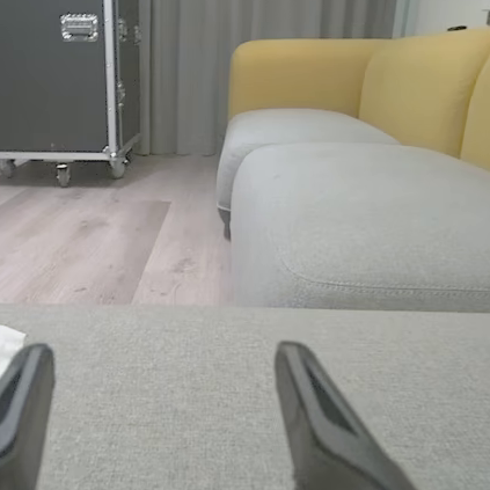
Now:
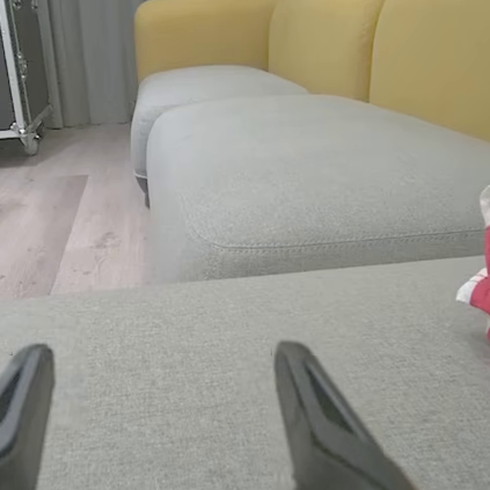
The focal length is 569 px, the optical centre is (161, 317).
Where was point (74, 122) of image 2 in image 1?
[161, 150]
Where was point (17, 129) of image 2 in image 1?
[109, 152]
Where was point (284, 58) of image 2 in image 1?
[376, 108]
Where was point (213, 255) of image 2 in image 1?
[300, 288]
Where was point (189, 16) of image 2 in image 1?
[285, 60]
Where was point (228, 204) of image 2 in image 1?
[318, 242]
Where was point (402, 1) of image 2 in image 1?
out of view
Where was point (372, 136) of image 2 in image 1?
[463, 192]
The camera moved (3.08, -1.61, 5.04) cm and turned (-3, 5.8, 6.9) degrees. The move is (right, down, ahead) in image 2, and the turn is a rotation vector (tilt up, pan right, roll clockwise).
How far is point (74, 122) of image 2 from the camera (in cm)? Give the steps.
In image 1: (161, 150)
Lens distortion: small
Corrected for the turn = (161, 150) rotated by (3, -5.8, -6.9) degrees = (80, 121)
Parallax in x = 80 - 74 = 6 px, too small to triangulate
Estimated depth ≈ 351.0 cm
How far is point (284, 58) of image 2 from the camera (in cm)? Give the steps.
In image 1: (376, 108)
Lens distortion: small
Corrected for the turn = (376, 108) rotated by (3, -5.8, -6.9) degrees = (289, 60)
Parallax in x = 289 - 284 = 5 px, too small to triangulate
Estimated depth ≈ 230.8 cm
